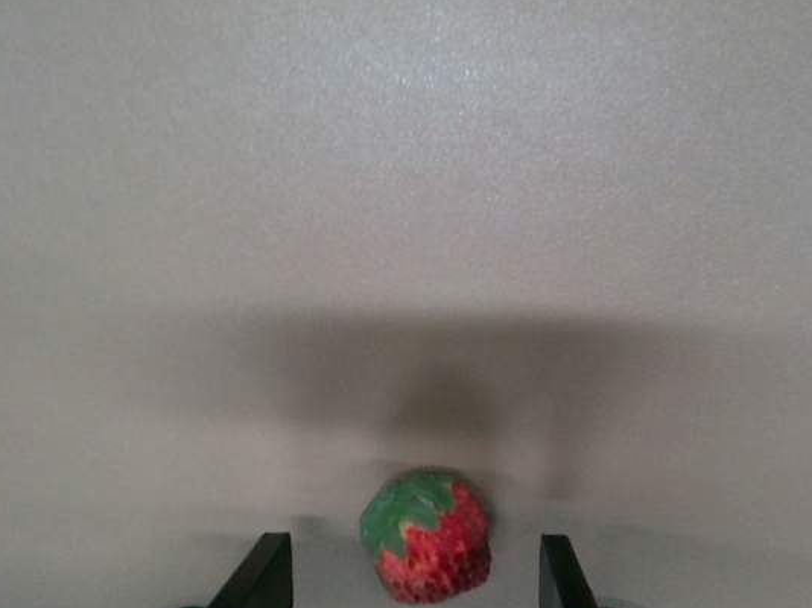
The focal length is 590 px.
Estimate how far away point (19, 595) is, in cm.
17.4
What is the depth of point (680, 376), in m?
0.155
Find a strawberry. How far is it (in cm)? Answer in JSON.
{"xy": [425, 522], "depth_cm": 14.0}
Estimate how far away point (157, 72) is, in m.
0.144
